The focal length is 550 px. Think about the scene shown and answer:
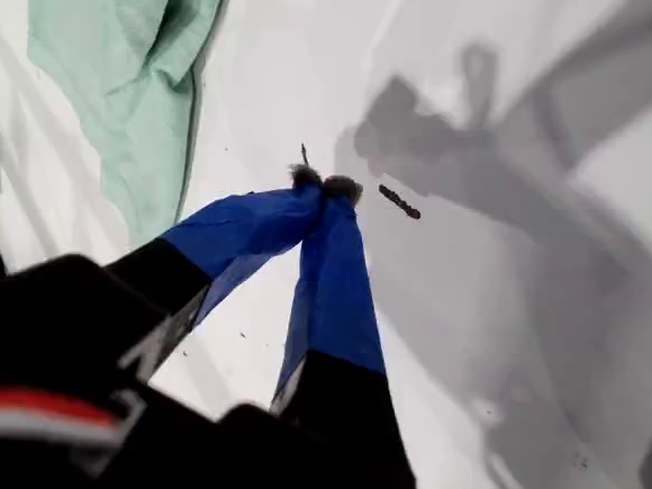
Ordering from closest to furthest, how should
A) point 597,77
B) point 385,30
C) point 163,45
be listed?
point 597,77, point 385,30, point 163,45

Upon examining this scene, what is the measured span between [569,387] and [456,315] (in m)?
0.038

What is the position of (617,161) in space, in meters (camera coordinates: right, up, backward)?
(0.067, 0.019, -0.130)

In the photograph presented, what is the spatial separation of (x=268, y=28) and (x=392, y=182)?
3.07 inches

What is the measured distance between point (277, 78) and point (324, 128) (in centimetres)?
3.0

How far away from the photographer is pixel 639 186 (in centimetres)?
12.8

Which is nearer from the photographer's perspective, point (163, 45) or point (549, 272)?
point (549, 272)

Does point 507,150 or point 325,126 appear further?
point 325,126

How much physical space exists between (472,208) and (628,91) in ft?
0.167

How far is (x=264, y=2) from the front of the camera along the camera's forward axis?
0.667 feet

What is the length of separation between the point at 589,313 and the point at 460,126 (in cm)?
6.1

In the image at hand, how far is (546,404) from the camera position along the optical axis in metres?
0.163

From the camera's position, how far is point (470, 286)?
0.172 metres

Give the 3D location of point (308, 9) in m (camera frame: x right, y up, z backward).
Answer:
(-0.006, 0.080, -0.188)

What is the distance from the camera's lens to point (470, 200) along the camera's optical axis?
0.535 ft

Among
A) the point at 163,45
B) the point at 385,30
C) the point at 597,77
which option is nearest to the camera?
the point at 597,77

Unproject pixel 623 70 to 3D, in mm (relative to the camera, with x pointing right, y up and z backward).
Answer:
(65, 38, -124)

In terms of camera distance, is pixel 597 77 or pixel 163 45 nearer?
pixel 597 77

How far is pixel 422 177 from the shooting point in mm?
173

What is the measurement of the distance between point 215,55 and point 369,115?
3.58 inches

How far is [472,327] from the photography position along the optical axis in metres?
0.176

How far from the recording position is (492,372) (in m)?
0.175

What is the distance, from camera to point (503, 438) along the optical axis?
17.9 cm
